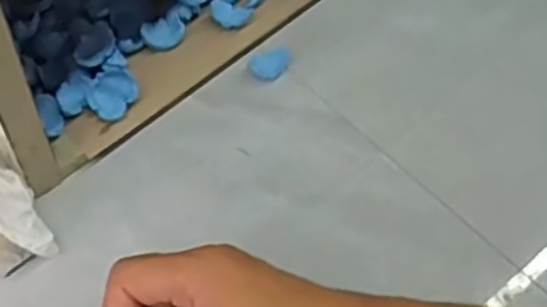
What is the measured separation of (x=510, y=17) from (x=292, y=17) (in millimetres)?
152

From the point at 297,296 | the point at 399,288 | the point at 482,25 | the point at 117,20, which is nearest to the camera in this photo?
the point at 297,296

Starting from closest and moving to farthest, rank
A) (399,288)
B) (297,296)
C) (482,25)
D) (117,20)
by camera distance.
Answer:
(297,296)
(399,288)
(117,20)
(482,25)

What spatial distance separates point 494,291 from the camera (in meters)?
0.458

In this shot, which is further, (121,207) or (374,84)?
(374,84)

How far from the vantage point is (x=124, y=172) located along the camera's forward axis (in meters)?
0.479

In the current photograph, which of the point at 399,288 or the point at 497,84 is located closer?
the point at 399,288

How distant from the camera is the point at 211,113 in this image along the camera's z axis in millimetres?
504

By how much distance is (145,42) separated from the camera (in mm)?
508

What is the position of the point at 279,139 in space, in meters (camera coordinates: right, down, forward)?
(0.004, -0.009, 0.498)

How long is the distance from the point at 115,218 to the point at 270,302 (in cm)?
14.0

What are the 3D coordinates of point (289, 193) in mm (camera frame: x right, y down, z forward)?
(9, 24, 480)

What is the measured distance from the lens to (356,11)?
1.802 feet

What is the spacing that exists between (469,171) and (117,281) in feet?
0.759

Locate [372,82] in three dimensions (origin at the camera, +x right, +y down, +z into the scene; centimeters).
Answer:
(6.3, -4.5, 52.4)

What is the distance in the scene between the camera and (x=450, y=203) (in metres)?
0.483

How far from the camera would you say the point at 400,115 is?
1.687 ft

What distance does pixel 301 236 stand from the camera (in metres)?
0.471

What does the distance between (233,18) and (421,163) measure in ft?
0.488

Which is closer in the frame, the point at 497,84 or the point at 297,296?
the point at 297,296

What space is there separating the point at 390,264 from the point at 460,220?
51 millimetres

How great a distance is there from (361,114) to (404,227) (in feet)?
0.259

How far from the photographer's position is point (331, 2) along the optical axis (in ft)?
1.788
